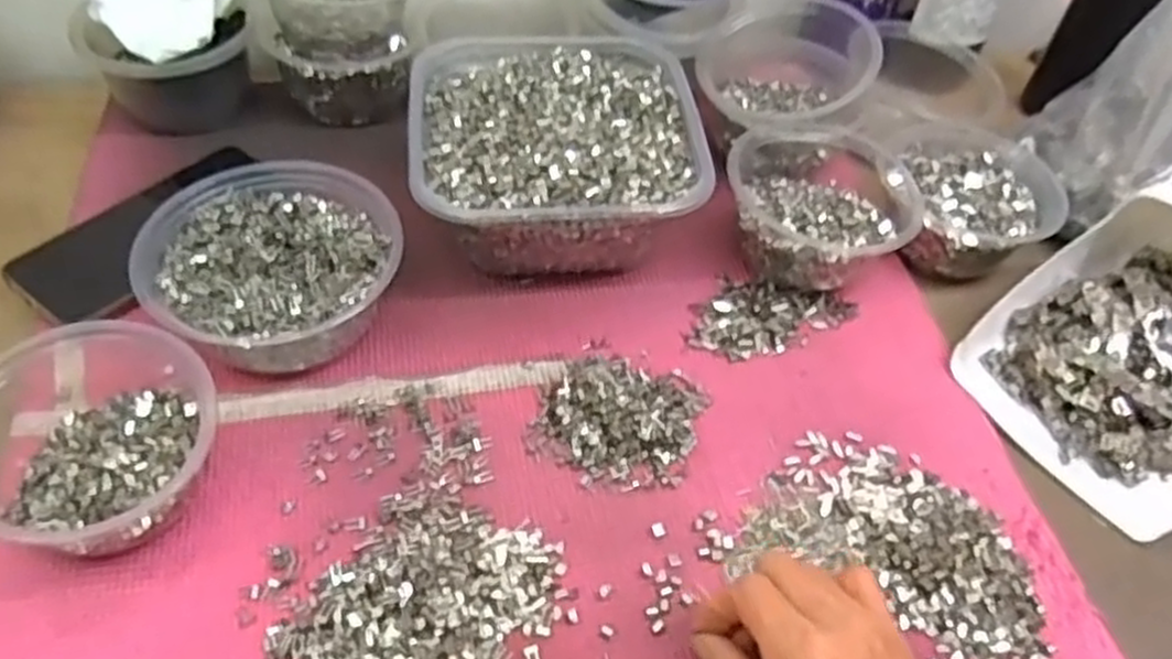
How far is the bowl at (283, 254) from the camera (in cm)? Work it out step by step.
Endpoints: (129, 259), (403, 259)
True size ≈ 15.4 cm
Size in pixels = 403 - 129 = 274 px
Focal length ≈ 860 px
Depth = focal length × true size / size in pixels = 860 × 15.4 / 274 = 48.3 cm
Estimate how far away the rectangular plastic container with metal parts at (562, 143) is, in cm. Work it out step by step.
Endpoints: (407, 160), (713, 160)
True size ≈ 19.4 cm
Size in pixels = 713 - 407 = 306 px
Depth = focal length × true size / size in pixels = 860 × 19.4 / 306 = 54.5 cm
